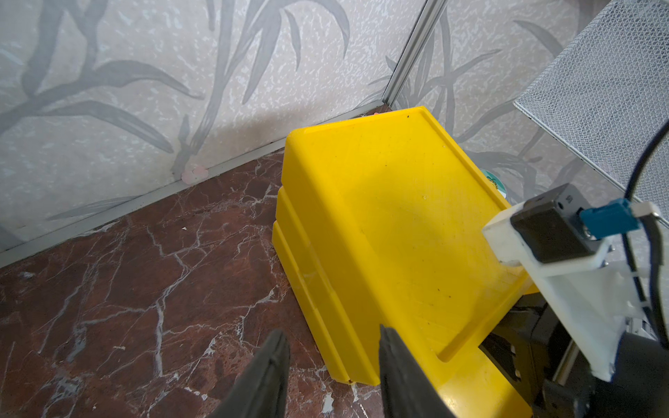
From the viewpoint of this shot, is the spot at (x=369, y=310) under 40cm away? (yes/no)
yes

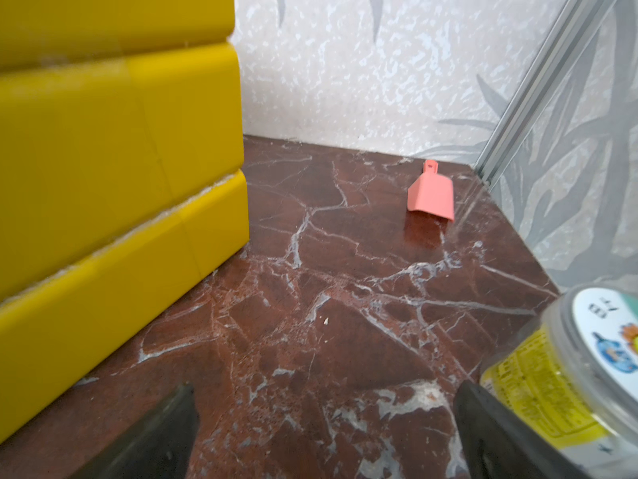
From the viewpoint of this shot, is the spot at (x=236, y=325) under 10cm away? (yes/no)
no

